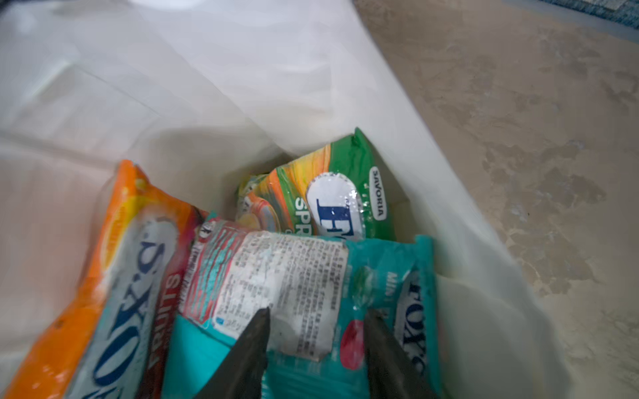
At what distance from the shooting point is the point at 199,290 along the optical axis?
0.373ft

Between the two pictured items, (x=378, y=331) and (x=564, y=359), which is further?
(x=564, y=359)

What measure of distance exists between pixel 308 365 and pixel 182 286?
0.247ft

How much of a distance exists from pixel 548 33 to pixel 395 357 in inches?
17.31

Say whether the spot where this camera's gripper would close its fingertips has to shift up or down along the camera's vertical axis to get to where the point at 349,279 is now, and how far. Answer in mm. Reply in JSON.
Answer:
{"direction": "up", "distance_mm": 17}

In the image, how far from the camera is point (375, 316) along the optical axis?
0.088 meters

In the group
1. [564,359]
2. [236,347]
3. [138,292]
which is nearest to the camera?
[236,347]

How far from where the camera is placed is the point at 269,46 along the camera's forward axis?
3.66 inches

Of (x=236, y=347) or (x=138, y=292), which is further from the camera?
(x=138, y=292)

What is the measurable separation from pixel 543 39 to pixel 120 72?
1.497ft

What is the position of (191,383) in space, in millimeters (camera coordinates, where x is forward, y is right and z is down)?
(107, -59, 83)

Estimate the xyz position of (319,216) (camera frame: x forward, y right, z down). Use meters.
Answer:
(0.140, 0.002, 0.011)

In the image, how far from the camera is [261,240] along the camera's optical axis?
11.5 centimetres

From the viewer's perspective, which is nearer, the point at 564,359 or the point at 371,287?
the point at 371,287

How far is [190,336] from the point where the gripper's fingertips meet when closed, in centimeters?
6.6

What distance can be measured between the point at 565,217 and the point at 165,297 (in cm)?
39.3

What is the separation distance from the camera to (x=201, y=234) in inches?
4.87

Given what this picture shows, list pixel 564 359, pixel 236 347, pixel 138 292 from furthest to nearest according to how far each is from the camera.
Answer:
1. pixel 564 359
2. pixel 138 292
3. pixel 236 347

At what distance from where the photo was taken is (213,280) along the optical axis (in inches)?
4.41

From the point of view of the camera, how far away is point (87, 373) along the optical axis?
8.2 cm

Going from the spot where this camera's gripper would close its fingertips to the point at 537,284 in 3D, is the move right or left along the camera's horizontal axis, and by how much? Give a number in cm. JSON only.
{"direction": "right", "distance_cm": 25.1}

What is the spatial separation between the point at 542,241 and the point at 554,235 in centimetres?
1.4

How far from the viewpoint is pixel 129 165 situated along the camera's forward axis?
0.093 m

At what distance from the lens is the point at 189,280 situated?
118 millimetres

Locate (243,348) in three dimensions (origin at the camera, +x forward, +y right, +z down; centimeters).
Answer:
(7.2, -2.3, 4.5)

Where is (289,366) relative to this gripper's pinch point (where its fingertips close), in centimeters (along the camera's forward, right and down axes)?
(-0.3, -1.2, 1.4)

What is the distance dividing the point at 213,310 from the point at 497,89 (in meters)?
0.389
